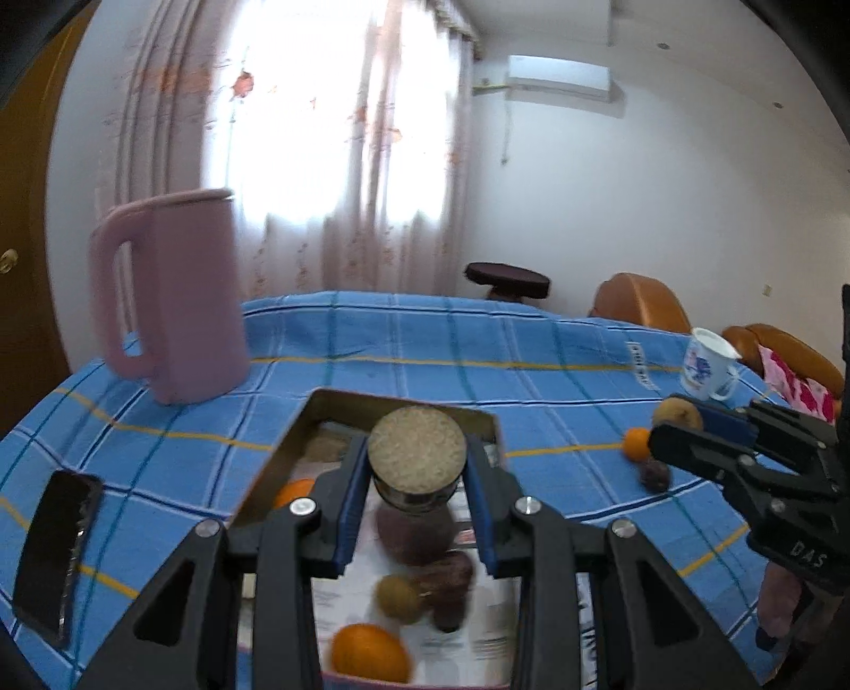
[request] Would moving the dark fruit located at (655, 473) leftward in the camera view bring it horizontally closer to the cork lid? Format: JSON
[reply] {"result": "yes"}
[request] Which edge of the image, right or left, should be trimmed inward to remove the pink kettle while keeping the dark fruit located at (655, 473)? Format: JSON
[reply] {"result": "left"}
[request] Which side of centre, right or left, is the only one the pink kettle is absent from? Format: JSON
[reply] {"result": "right"}
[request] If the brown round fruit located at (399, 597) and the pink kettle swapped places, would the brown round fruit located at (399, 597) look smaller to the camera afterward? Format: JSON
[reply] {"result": "yes"}
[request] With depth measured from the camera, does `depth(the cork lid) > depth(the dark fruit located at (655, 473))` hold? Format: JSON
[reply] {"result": "no"}
